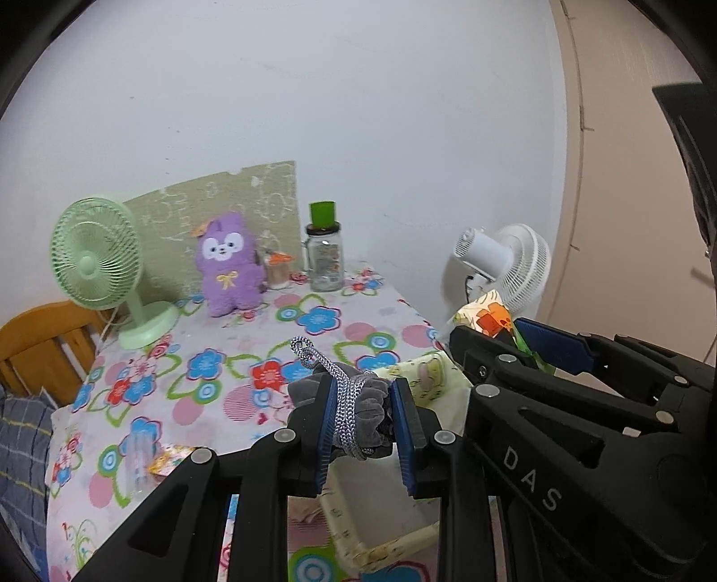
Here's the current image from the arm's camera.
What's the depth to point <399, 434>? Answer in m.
Around 0.085 m.

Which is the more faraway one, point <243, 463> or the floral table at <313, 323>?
The floral table at <313, 323>.

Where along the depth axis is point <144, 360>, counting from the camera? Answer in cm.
Around 40.2 cm.

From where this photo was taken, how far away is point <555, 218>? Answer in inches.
Around 36.4 in.

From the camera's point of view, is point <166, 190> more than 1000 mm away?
No.

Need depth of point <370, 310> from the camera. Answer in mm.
Around 528 mm.

